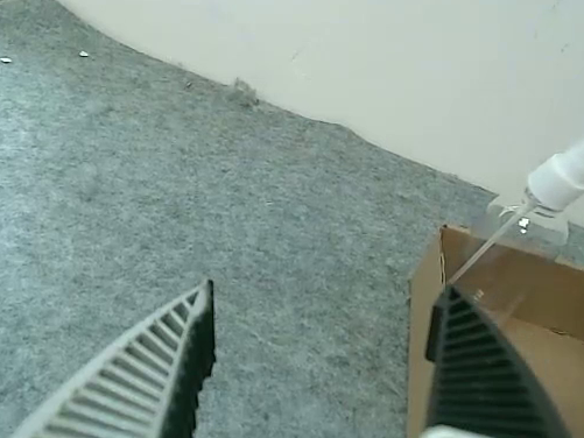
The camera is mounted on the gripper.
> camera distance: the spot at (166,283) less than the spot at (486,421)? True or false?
False
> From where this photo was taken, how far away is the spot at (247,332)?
Approx. 29.0 centimetres
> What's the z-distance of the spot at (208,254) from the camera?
Approx. 32.9 centimetres
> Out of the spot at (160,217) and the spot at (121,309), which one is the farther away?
The spot at (160,217)
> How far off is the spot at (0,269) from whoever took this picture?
Approx. 28.2 centimetres
